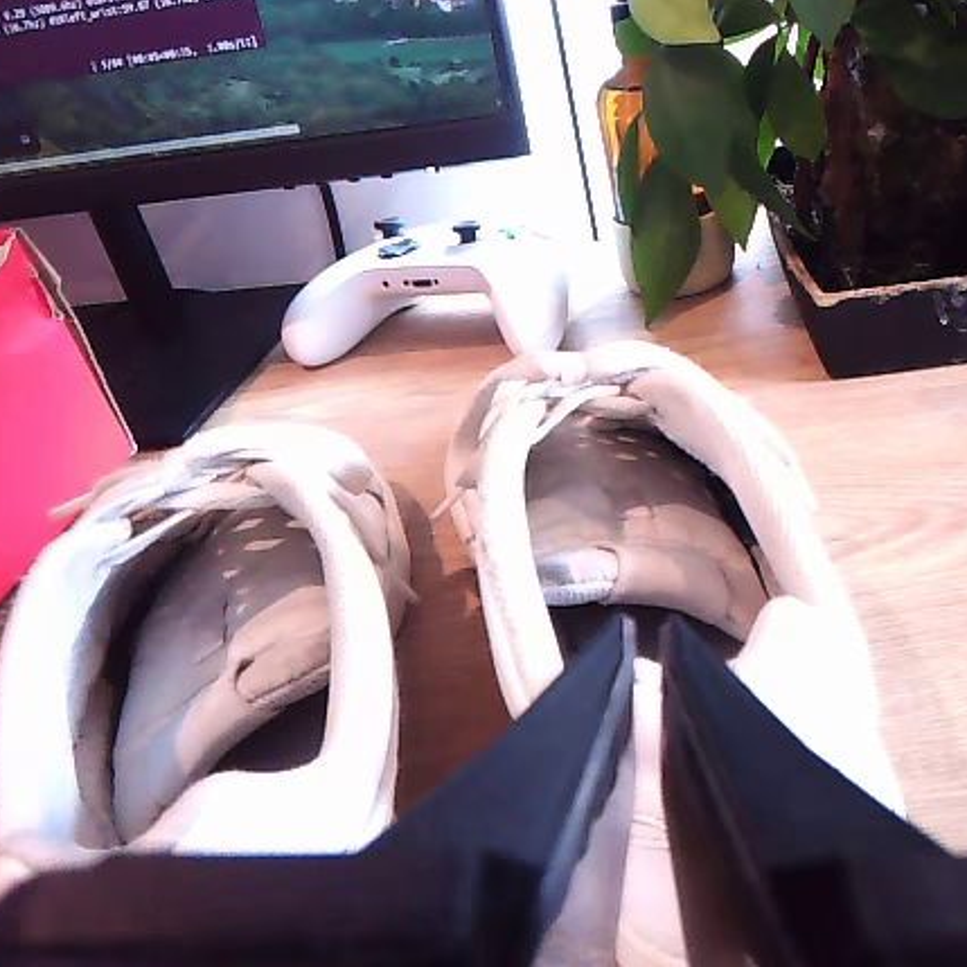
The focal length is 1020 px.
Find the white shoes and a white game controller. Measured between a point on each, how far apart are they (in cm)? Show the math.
White shoes: pixel (213, 632), depth ≈ 27.7 cm
White game controller: pixel (424, 280), depth ≈ 53.2 cm
Offset in the image plane ≈ 13.2 cm
Depth offset = 53.2 - 27.7 = 25.5 cm
Total distance = √(offset in the image plane² + depth offset²) = √(13.2² + 25.5²) = 28.7 cm
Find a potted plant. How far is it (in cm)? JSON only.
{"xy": [932, 224], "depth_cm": 49.7}
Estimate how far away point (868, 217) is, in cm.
49.2
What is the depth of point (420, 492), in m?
0.42
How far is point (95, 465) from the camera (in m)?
0.45
